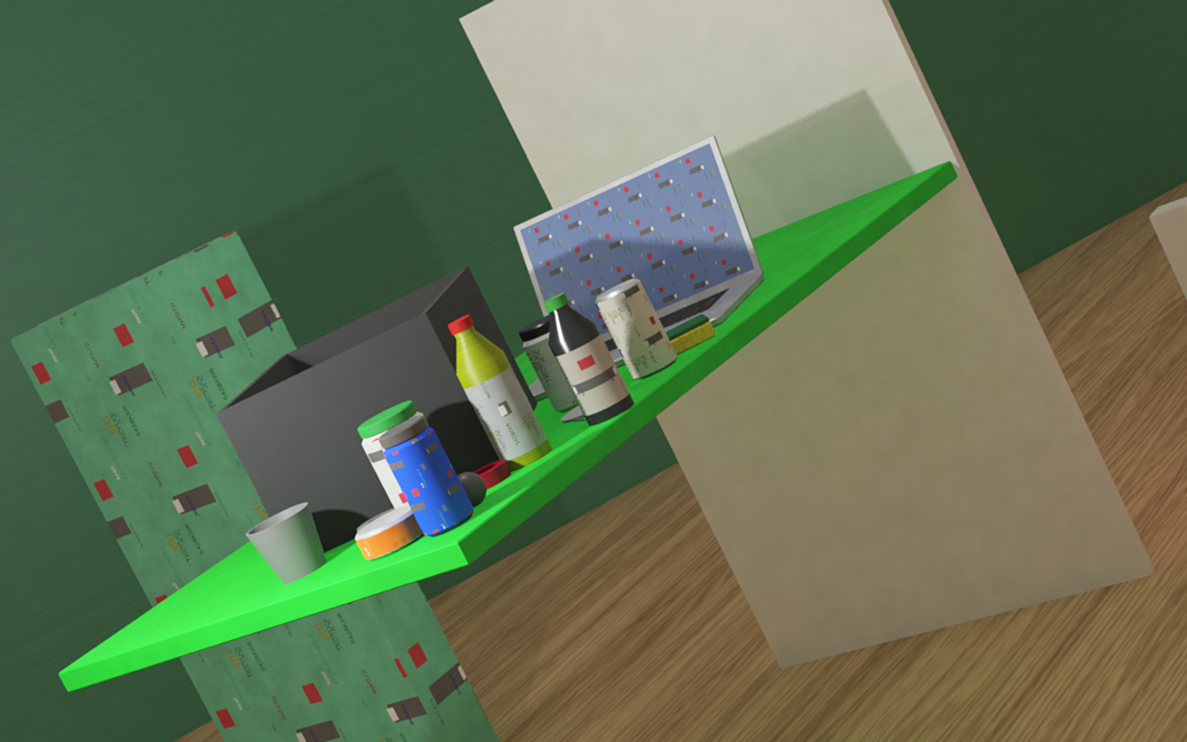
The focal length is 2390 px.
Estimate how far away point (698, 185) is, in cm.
354.5
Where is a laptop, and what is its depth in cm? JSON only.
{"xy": [650, 241], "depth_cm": 357.9}
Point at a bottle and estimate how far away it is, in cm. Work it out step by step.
Pixel: (586, 363)
Edges: (553, 297), (613, 416)
Apparent size = sqrt((613 - 553)^2 + (416 - 297)^2) = 133 px
True size: about 16.6 cm
Distance = focal length * true size / apparent size = 2390 * 16.6 / 133 = 298.3 cm
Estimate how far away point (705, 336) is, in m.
3.214
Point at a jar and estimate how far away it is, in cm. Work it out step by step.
Pixel: (426, 477)
Edges: (399, 424), (452, 529)
Apparent size = sqrt((452 - 399)^2 + (529 - 424)^2) = 118 px
True size: about 13.7 cm
Distance = focal length * true size / apparent size = 2390 * 13.7 / 118 = 277.5 cm
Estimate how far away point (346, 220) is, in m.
6.353
